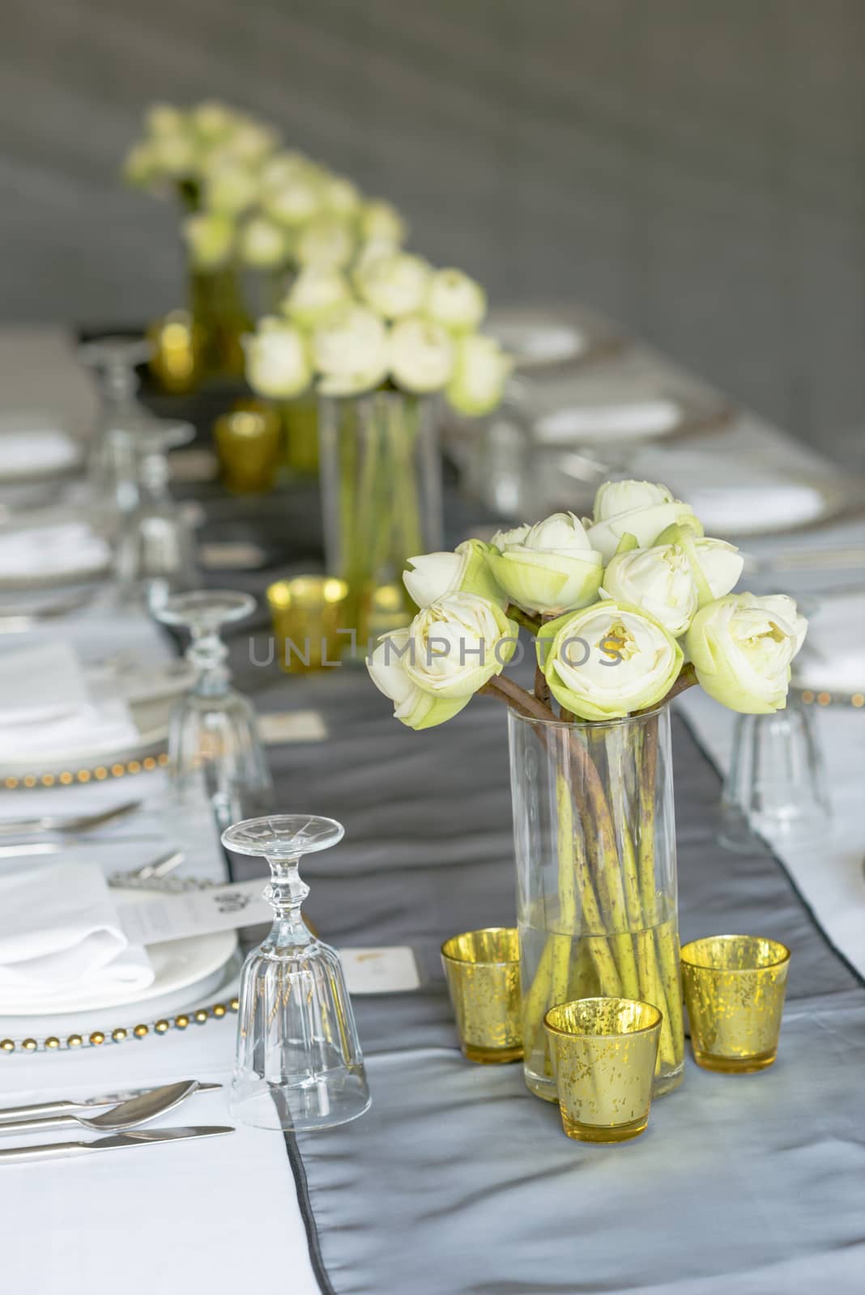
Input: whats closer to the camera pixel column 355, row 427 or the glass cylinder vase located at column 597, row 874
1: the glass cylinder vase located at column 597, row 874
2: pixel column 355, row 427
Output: 1
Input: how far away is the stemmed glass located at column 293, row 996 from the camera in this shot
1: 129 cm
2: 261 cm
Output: 1
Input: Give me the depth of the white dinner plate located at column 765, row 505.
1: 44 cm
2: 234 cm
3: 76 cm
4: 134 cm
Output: 2
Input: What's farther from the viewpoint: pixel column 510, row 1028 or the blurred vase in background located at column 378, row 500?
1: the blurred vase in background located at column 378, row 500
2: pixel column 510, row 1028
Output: 1
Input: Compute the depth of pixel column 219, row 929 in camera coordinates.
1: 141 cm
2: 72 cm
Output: 1
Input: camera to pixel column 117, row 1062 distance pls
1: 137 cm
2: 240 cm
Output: 1
